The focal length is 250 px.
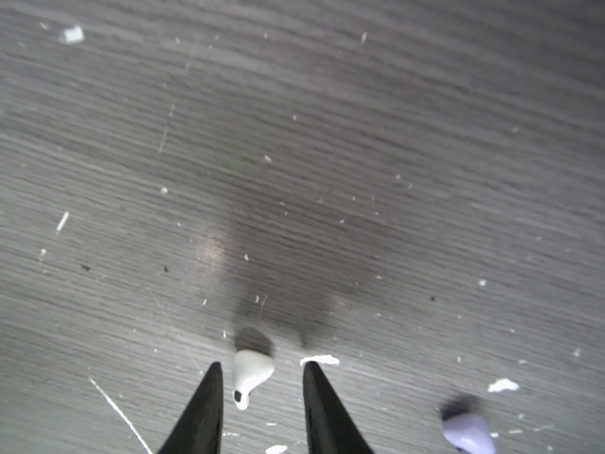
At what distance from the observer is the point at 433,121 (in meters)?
0.081

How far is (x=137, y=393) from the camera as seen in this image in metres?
0.111

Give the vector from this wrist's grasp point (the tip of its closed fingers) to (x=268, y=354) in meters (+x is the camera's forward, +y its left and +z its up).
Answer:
(0.014, 0.000, 0.001)

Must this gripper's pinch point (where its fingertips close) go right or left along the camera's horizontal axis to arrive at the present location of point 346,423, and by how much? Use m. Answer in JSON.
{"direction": "right", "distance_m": 0.026}

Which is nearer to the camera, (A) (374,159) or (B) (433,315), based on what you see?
(A) (374,159)

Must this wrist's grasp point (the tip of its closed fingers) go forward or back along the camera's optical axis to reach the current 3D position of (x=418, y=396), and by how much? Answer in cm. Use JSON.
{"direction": "forward", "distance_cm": 2.5}

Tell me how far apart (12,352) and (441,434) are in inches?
7.98

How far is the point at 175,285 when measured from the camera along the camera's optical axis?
0.093 metres

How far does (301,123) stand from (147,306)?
0.288ft

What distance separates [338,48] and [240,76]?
0.028 metres

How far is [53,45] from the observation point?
65 millimetres

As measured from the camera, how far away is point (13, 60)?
0.213ft

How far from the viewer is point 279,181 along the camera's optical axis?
0.083 metres

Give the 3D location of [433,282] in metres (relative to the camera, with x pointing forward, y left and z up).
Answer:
(0.099, -0.046, -0.019)

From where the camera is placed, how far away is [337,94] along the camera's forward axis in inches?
2.99

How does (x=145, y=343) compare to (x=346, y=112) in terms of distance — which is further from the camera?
(x=145, y=343)

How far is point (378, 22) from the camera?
0.071 m

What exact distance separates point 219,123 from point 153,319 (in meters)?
0.078

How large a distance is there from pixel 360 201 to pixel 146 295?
3.45 inches

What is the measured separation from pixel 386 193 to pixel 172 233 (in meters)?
0.075

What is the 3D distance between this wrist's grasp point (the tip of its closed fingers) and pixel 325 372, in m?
0.031

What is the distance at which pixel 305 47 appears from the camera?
71 millimetres

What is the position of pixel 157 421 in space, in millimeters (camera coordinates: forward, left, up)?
(117, 73, -92)

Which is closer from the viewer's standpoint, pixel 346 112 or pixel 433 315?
pixel 346 112

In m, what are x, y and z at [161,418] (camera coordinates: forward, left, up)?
(0.117, 0.070, -0.090)
